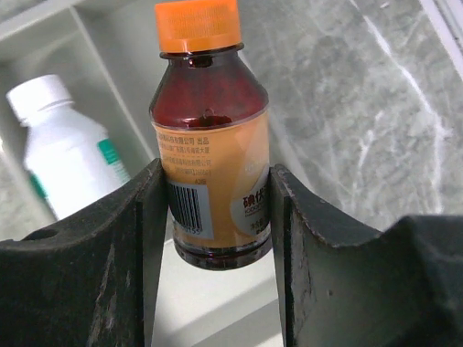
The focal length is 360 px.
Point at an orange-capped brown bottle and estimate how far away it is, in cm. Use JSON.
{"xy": [209, 105], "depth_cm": 11.6}
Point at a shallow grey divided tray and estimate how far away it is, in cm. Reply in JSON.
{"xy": [91, 35], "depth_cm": 21.2}
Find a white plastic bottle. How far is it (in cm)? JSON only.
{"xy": [73, 162], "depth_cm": 19.0}
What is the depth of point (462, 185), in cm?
25.3
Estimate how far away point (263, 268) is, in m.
0.241
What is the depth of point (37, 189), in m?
0.192
